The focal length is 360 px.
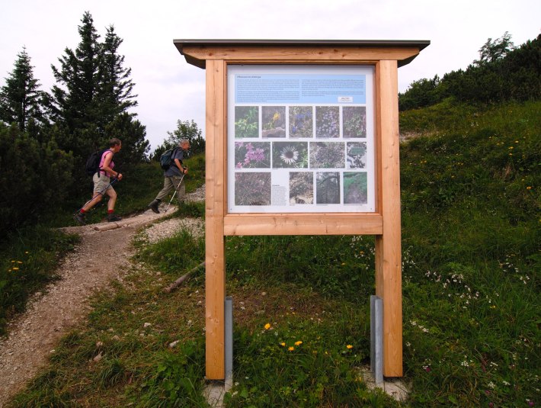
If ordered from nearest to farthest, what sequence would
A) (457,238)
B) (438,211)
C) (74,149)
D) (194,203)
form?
(457,238) → (438,211) → (194,203) → (74,149)

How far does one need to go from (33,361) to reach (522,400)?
3788 mm

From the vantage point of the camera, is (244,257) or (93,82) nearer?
(244,257)

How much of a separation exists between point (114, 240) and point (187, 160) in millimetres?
9644

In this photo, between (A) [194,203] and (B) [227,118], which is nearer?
(B) [227,118]

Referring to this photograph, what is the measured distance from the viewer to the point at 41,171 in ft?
17.5

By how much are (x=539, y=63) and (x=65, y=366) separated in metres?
14.9

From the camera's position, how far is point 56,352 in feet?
10.2

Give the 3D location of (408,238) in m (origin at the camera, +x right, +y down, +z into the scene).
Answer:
(1.93, 0.48, 5.04)

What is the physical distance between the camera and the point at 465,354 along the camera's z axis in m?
2.89

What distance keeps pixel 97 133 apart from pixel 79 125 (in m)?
3.92

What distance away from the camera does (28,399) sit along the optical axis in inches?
103

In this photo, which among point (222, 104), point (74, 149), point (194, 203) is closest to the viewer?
point (222, 104)

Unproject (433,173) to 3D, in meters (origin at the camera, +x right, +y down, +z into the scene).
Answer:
(3.16, -0.59, 6.98)

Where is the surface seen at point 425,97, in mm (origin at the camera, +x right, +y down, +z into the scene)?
(7436, -5079, 17203)

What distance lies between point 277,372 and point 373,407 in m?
0.71

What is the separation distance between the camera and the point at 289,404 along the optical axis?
2494 mm

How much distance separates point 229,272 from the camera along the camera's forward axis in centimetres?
466

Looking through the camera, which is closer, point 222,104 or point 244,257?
point 222,104

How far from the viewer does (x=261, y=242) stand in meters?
5.11

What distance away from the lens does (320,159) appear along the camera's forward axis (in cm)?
276

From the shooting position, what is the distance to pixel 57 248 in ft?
16.7

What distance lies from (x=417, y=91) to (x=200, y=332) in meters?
18.4
